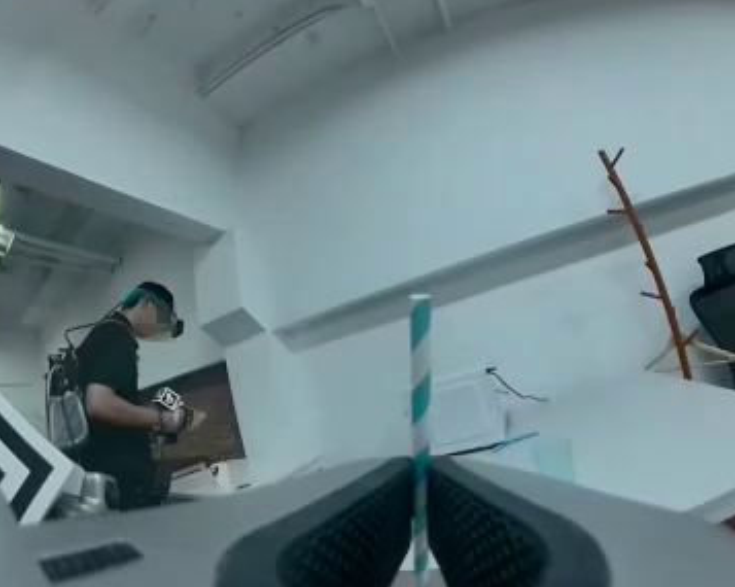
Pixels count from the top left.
Prompt: How do pixel (523, 151) and pixel (453, 48) compare, which is closer to the camera?
Response: Pixel (523, 151)

Prompt: How far off is the teal-and-white striped straw near (418, 400) from whoever took this picture? In feet, please.
Response: 0.3 feet

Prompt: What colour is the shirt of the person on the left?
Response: The person's shirt is black.

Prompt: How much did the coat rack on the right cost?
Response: Can't tell from the photo.

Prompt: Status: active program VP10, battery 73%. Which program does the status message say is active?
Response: VP10

Prompt: Judging from the image, how far is the teal-and-white striped straw near (418, 400) from pixel (453, 48)? In feet, please.
Response: 7.2 feet

Prompt: What depth does the camera see pixel (225, 431) at? In feet, please.
Response: 6.8 feet

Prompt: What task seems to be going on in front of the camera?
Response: The gripper is holding a striped straw upright between its two fingers.

